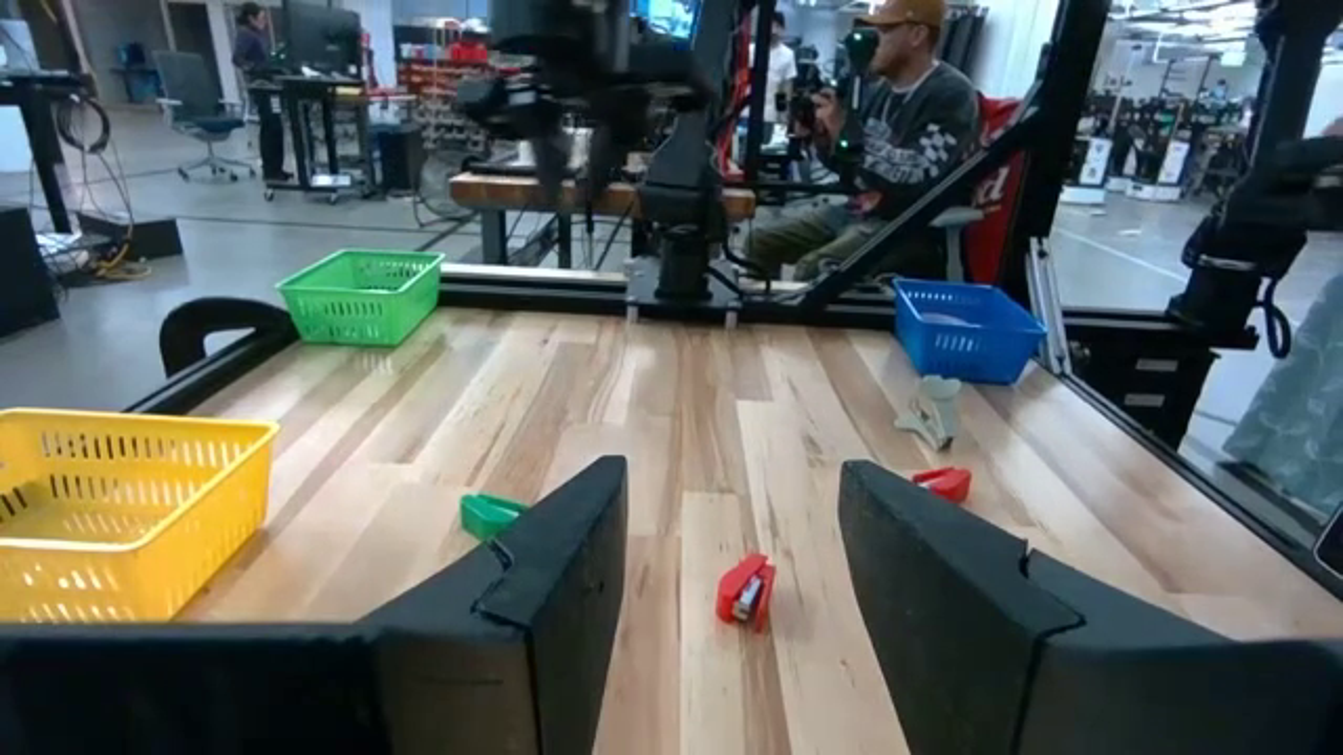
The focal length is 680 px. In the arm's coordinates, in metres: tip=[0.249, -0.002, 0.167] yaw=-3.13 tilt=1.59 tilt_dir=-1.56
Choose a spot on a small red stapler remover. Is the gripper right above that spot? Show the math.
Small red stapler remover: pixel (745, 588)
Where the gripper would land: below the image
Gap right in the image ≈ 0.032 m
Gap up in the image ≈ 0.186 m
Image right, in the arm's axes = (cos(yaw), sin(yaw)) = (cos(-3.13), sin(-3.13)) = (-1.000, -0.012)
Image up, in the arm's axes = (-sin(yaw), cos(yaw)) = (0.012, -1.000)
Move = gap right · image right + gap up · image up = 0.032 · (-1.000, -0.012) + 0.186 · (0.012, -1.000) = (-0.030, -0.186) m
New position = tip + move = (0.249, -0.002) + (-0.030, -0.186) = (0.219, -0.188) m
Length of the move = √((-0.030)² + (-0.186)²) = 0.188 m
Lined up (within 0.02 m)? 0.188 ≥ 0.02, so no
